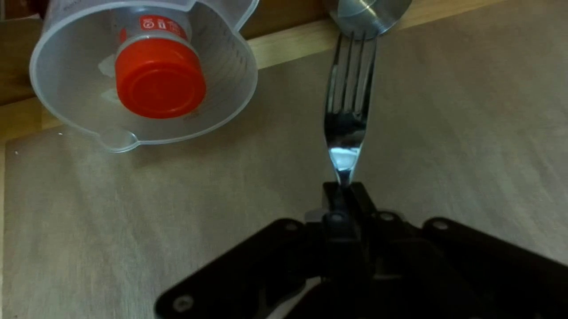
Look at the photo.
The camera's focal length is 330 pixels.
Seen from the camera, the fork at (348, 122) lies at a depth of 171mm.
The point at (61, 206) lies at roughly 293mm from the camera.
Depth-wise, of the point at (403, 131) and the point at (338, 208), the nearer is the point at (338, 208).
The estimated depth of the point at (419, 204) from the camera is 271mm.
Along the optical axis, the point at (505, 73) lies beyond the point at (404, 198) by 45mm.
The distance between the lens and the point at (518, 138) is 289mm.
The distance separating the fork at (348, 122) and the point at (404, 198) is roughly 133mm.
